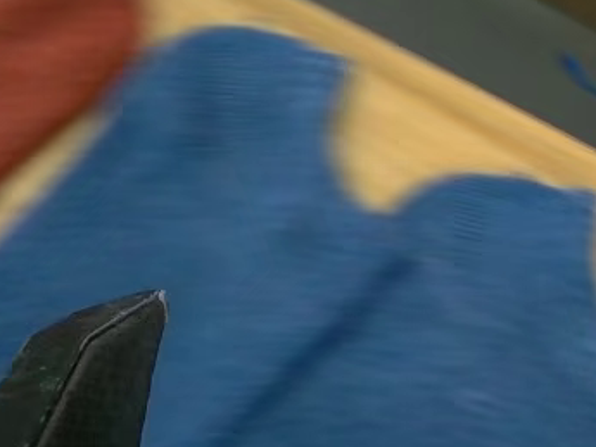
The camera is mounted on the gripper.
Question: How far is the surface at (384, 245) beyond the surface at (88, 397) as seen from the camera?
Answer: The surface at (384, 245) sits 93 mm further back.

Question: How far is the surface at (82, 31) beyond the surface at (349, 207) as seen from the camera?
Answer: The surface at (82, 31) sits 33 mm further back.

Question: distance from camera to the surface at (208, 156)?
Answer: 183 mm, roughly.

